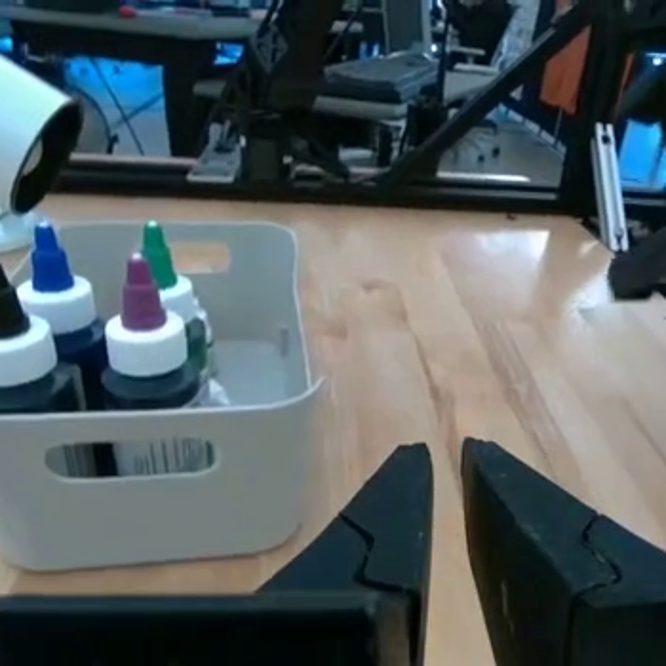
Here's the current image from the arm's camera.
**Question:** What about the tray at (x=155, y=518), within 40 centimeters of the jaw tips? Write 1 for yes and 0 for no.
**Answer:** 1

